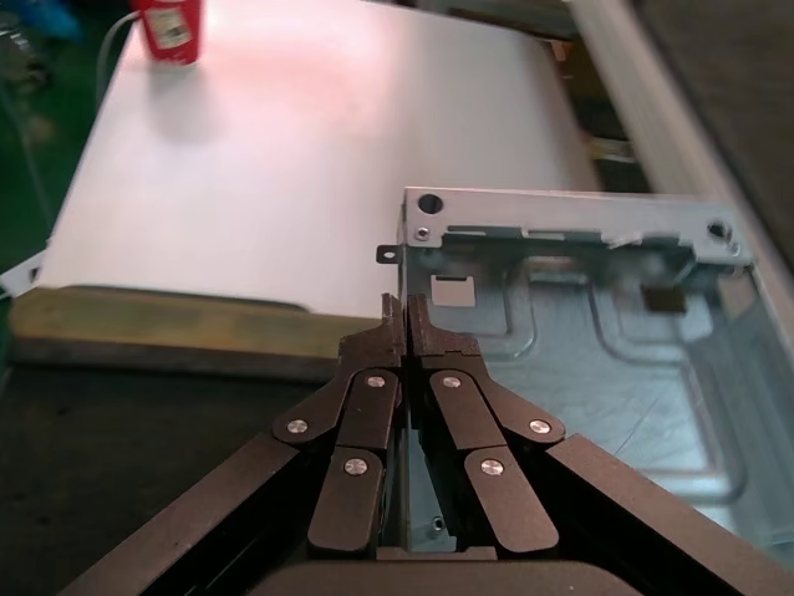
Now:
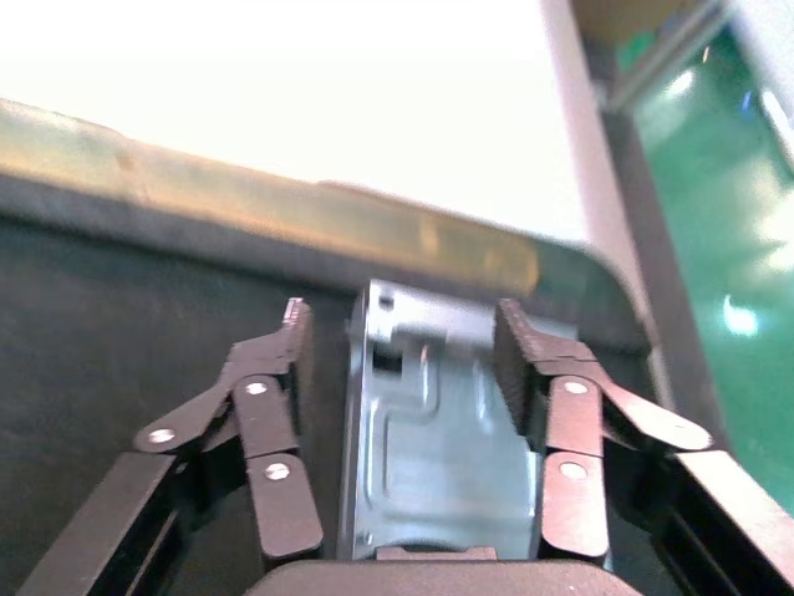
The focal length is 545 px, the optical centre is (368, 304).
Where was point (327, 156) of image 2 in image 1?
hidden
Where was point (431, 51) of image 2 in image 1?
hidden
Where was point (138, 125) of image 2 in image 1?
[301, 299]
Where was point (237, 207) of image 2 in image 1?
hidden
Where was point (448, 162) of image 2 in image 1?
hidden
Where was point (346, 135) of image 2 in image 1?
hidden
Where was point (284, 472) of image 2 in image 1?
on the gripper
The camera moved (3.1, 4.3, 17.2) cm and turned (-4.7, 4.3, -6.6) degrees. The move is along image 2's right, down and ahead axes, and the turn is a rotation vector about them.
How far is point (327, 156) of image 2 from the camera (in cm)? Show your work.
In image 1: hidden, so can't triangulate
Depth by eye ≈ 31.7 cm
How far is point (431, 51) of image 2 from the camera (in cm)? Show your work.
In image 1: hidden, so can't triangulate
Depth by eye ≈ 39.8 cm
